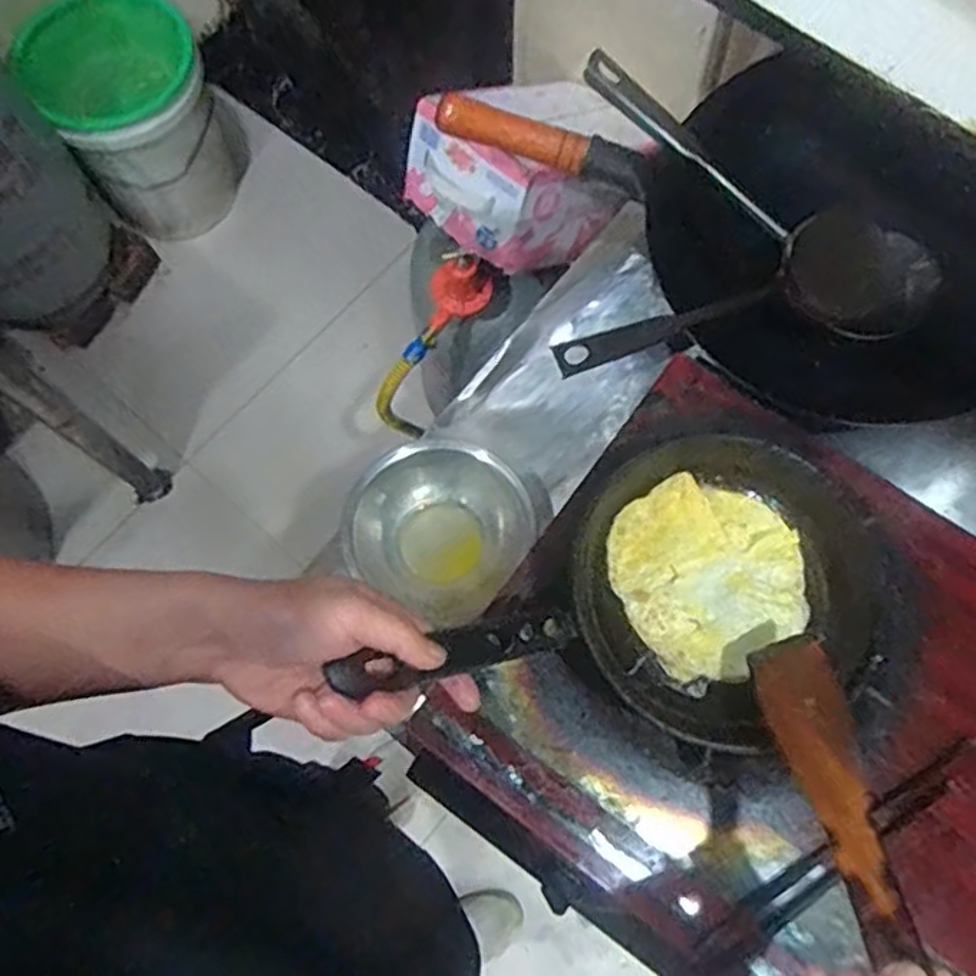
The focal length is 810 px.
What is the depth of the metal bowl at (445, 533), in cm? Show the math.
Endpoints: (362, 479), (513, 573)
True size ~ 15.2 cm
Size in the image = sqrt((513 - 362)**2 + (573 - 479)**2) = 178 px
Depth = focal length * true size / size in the image = 810 * 15.2 / 178 = 69.2 cm
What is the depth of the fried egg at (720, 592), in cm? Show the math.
Endpoints: (688, 472), (688, 687)
True size ~ 15.0 cm
Size in the image = 687 - 472 = 215 px
Depth = focal length * true size / size in the image = 810 * 15.0 / 215 = 56.5 cm
